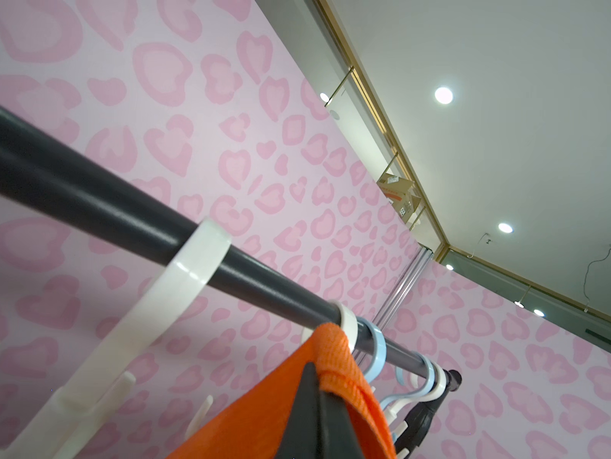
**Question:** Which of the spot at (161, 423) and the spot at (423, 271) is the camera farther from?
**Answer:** the spot at (423, 271)

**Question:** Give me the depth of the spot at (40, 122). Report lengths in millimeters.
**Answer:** ~311 mm

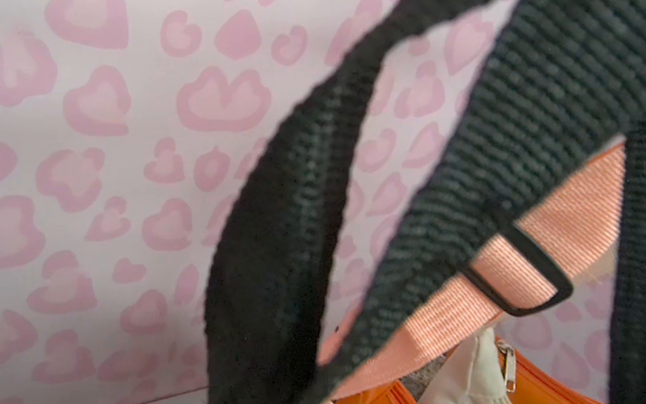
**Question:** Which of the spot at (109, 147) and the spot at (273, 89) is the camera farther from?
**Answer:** the spot at (273, 89)

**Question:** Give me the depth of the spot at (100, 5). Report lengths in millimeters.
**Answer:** ~373 mm

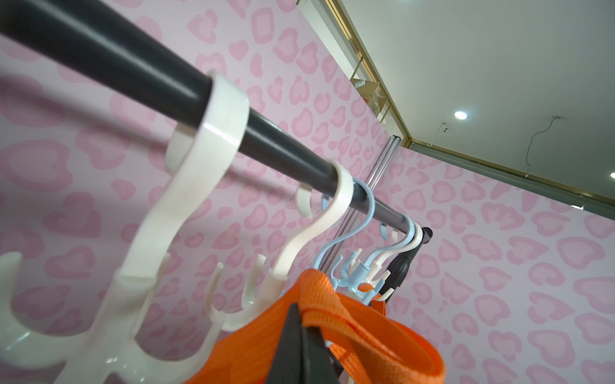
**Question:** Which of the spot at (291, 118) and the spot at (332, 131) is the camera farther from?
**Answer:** the spot at (332, 131)

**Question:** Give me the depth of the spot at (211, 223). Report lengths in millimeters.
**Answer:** ~498 mm

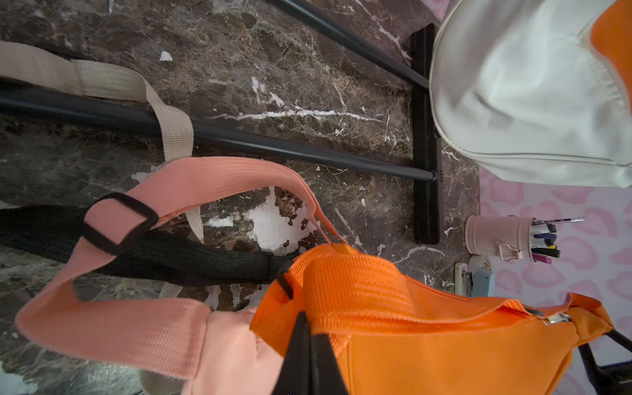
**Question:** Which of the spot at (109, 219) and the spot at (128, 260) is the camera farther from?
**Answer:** the spot at (128, 260)

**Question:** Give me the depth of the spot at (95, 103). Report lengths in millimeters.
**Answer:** ~149 mm

